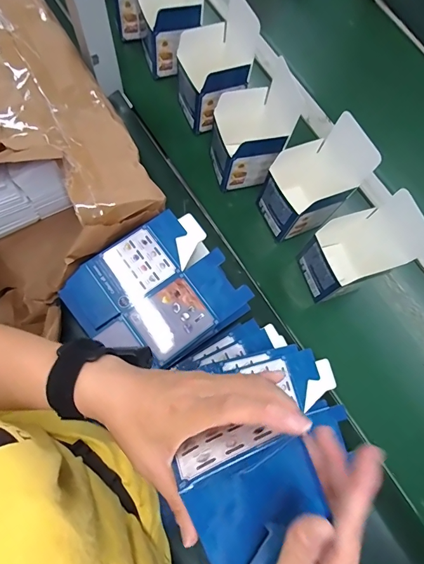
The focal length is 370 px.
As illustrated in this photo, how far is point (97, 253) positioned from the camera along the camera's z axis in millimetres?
470

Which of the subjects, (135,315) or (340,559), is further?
(135,315)

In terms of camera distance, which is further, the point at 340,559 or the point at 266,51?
the point at 266,51

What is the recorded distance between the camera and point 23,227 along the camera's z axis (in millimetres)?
560

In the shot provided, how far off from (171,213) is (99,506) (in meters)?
0.335

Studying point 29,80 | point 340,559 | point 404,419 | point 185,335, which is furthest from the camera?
point 404,419

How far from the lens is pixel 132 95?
2.264 feet

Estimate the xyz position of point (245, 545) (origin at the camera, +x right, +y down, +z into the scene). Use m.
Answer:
(0.021, 0.168, 0.239)

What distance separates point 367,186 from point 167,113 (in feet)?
1.249

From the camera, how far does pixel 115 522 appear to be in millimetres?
281

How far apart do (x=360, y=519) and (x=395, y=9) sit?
84.9 cm

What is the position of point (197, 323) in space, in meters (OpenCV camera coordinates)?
(-0.018, 0.051, 0.462)

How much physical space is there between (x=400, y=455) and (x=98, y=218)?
0.539m

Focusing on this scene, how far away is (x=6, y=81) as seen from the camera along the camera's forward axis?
0.500 metres

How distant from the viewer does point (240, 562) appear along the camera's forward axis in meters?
0.237

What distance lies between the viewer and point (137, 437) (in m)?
0.244

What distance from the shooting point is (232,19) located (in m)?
0.540

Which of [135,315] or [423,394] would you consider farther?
[423,394]

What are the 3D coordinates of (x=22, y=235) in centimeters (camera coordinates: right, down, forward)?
(-28.4, -7.0, 56.1)

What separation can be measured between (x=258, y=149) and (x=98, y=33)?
10.69 inches

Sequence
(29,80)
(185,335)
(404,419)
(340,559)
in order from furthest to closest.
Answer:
(404,419), (29,80), (185,335), (340,559)

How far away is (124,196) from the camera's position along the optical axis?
46.8 cm

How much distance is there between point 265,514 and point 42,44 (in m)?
0.633
